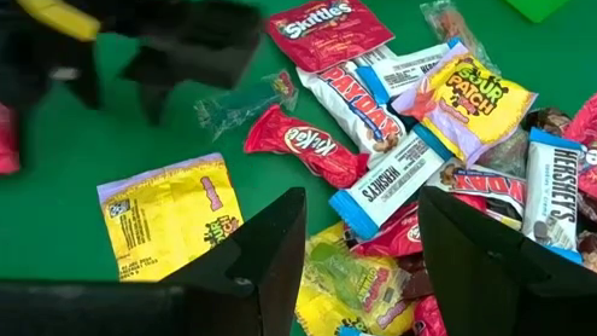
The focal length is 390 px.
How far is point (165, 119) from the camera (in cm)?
27.4
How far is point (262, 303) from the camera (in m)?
0.06
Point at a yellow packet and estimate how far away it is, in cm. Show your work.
Position in the image: (170, 207)
Opposite edges: (110, 237), (237, 202)
Apparent size = √((237 − 110)² + (237 − 202)²) = 132 px
Physical size ≈ 7.8 cm
Distance from the camera = focal length × physical size / apparent size = 390 × 7.8 / 132 = 23.0 cm
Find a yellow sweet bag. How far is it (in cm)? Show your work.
Position in the image: (466, 103)
Opposite edges: (427, 73), (510, 136)
Apparent size = √((510 − 427)² + (136 − 73)²) = 104 px
Physical size ≈ 7.2 cm
Distance from the camera = focal length × physical size / apparent size = 390 × 7.2 / 104 = 27.0 cm
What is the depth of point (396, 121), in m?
0.27
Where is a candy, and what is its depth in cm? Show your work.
Position in the image: (282, 134)
Opposite edges: (253, 124), (365, 168)
Apparent size = √((365 − 253)² + (168 − 124)²) = 120 px
Physical size ≈ 8.1 cm
Distance from the camera = focal length × physical size / apparent size = 390 × 8.1 / 120 = 26.3 cm
